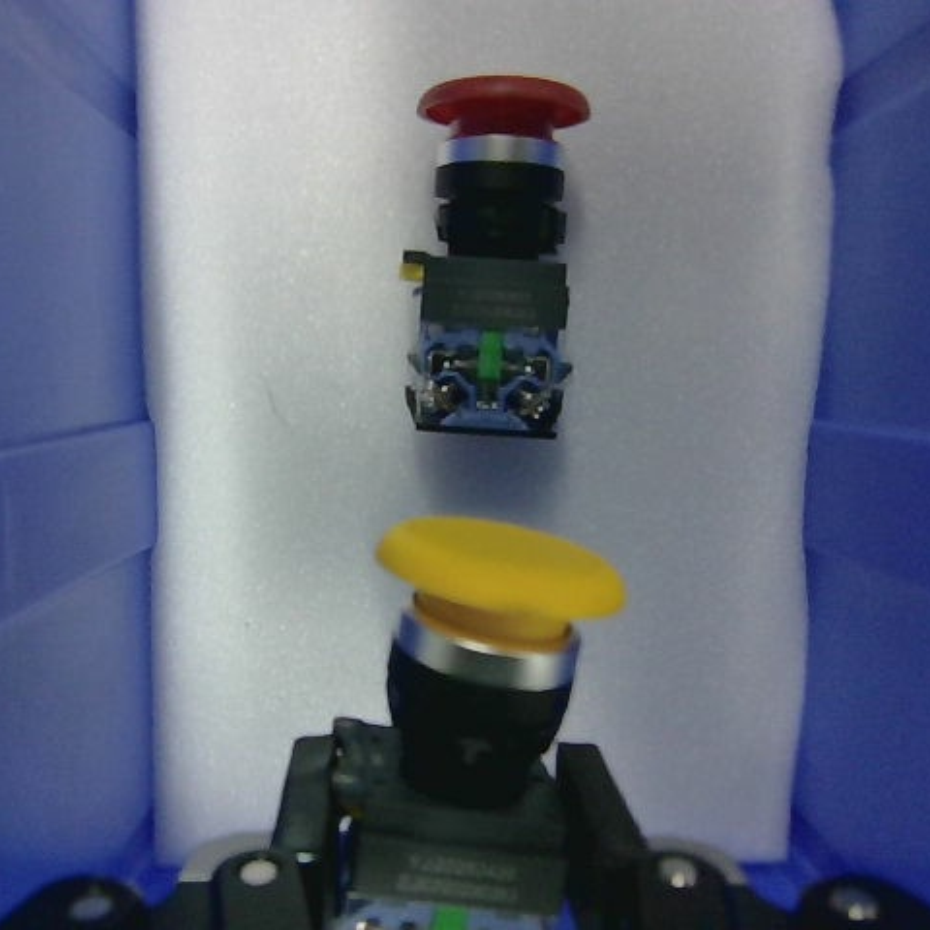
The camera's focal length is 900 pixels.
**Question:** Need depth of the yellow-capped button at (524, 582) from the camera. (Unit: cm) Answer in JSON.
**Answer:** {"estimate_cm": 13.8}

